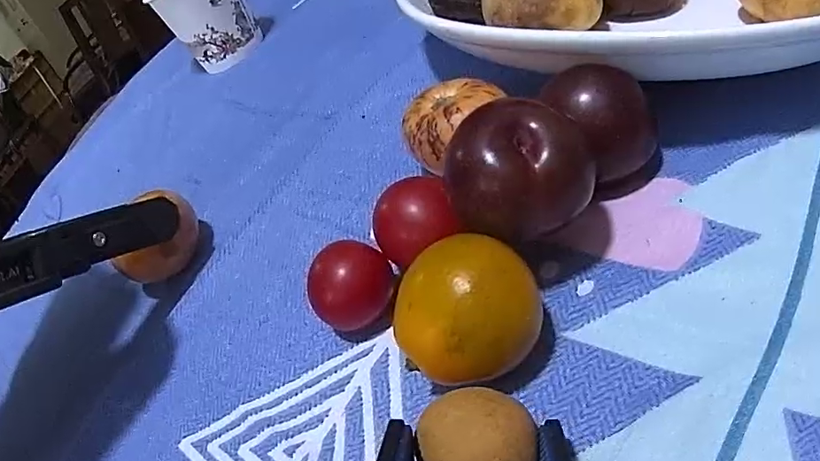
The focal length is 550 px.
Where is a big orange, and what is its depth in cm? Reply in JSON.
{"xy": [470, 304], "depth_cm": 12.3}
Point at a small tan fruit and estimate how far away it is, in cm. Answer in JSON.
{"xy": [475, 436], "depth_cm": 11.2}
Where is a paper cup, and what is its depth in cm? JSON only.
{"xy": [199, 1], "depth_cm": 30.2}
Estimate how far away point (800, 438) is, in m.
0.111
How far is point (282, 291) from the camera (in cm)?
19.3
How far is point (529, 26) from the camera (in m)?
0.179
